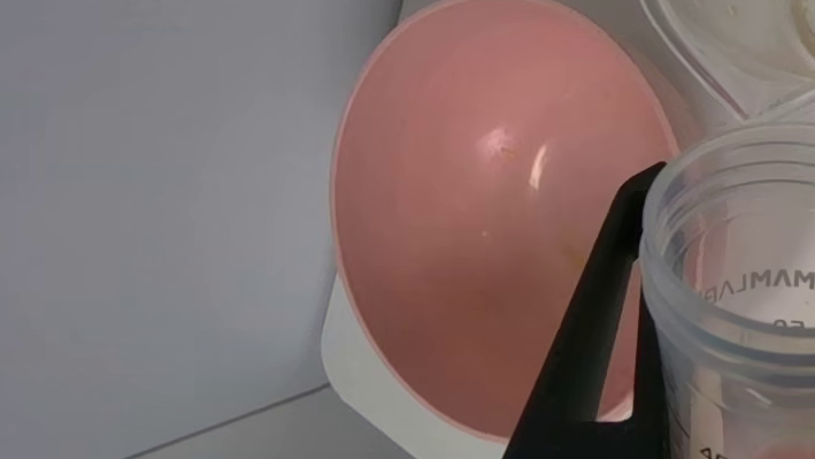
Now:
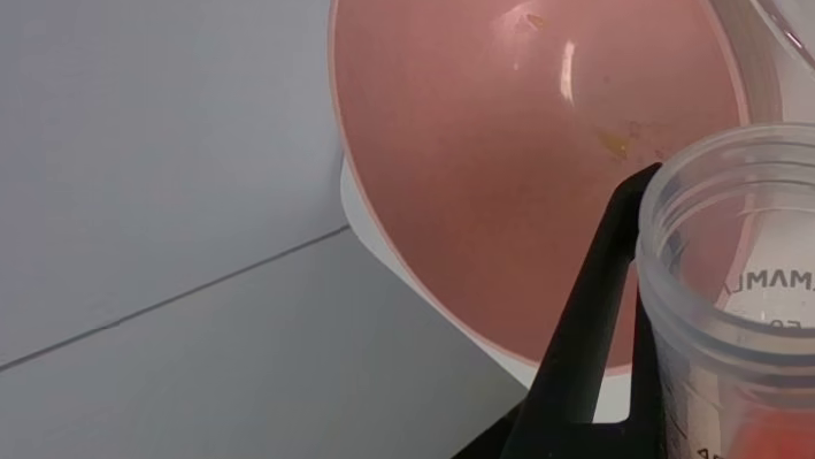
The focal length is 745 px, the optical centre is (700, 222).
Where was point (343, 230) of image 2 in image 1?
[322, 388]
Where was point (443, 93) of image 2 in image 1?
[428, 217]
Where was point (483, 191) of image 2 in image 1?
[463, 303]
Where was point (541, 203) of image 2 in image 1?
[516, 312]
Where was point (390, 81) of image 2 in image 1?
[382, 205]
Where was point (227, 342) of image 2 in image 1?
out of view
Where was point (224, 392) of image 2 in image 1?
out of view
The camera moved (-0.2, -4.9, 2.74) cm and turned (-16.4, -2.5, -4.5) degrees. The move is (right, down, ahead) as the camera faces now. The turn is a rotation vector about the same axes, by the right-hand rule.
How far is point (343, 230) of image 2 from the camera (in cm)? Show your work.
Same point in image 1: (322, 388)
Lens distortion: small
Without the rotation = (322, 388) rotated by (16.4, 2.5, 4.5) degrees = (365, 143)
Disparity in y = 143 - 230 = -87 px
Pixels from centre = 143 - 222 = -79 px
Depth = (focal length * move down - pixels from centre * move ahead) / disparity = (745 * (-4.9) - (-79) * 2.74) / (-87) = (-3650.5 - (-216.46)) / (-87) = -3434.04 / (-87) = 39.5 cm
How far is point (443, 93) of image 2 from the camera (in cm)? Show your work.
Same point in image 1: (428, 217)
Lens distortion: small
Without the rotation = (428, 217) rotated by (16.4, 2.5, 4.5) degrees = (462, -22)
Disparity in y = -22 - 93 = -115 px
Pixels from centre = -22 - 222 = -244 px
Depth = (focal length * move down - pixels from centre * move ahead) / disparity = (745 * (-4.9) - (-244) * 2.74) / (-115) = (-3650.5 - (-668.56)) / (-115) = -2981.94 / (-115) = 25.9 cm
